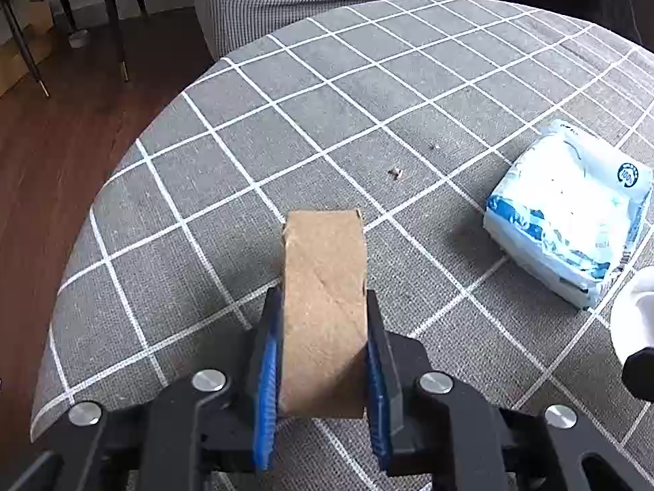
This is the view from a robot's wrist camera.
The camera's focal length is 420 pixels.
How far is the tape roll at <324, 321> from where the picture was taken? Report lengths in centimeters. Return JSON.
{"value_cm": 9.5}
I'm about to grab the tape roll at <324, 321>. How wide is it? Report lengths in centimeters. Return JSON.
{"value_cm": 2.0}
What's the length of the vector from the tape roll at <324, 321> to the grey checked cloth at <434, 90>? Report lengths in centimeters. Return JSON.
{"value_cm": 15.0}
